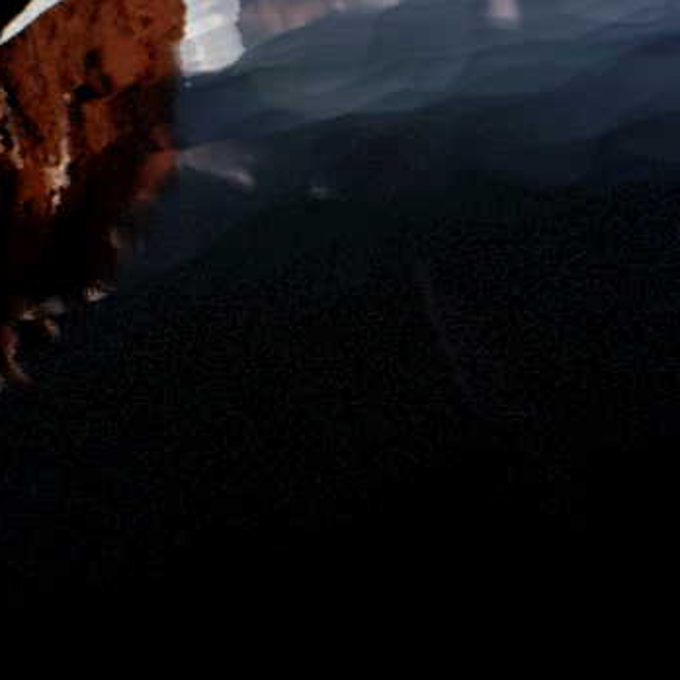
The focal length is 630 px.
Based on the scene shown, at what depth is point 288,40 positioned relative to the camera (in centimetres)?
1875

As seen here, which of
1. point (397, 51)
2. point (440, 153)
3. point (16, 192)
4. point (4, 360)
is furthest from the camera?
point (397, 51)

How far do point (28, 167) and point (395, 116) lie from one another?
8.92m

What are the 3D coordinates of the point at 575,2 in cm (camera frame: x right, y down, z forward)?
(723, -1040, 1811)

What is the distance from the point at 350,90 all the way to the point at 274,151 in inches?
128

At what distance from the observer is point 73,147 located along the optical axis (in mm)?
15556

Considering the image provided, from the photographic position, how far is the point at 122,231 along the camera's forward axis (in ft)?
41.7

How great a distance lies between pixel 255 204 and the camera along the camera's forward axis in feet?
41.8

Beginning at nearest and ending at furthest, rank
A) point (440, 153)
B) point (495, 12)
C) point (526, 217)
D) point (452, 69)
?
point (526, 217)
point (440, 153)
point (452, 69)
point (495, 12)

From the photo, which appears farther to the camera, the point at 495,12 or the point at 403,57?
the point at 495,12

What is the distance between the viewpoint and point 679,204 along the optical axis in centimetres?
1097

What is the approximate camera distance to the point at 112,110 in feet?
55.1

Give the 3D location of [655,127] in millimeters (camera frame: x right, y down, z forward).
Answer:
(6738, -4572, 12729)

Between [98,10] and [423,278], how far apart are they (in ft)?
65.3

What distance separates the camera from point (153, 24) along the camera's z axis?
69.8 ft

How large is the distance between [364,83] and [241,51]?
489 centimetres

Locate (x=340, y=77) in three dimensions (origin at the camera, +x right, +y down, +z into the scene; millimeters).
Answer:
(43, -7187, 16431)

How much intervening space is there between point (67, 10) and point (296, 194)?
17.3 meters

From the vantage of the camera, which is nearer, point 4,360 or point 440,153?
point 4,360

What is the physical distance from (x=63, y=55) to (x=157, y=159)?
29.1ft

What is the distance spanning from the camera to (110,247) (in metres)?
12.4

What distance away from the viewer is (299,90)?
16144 mm
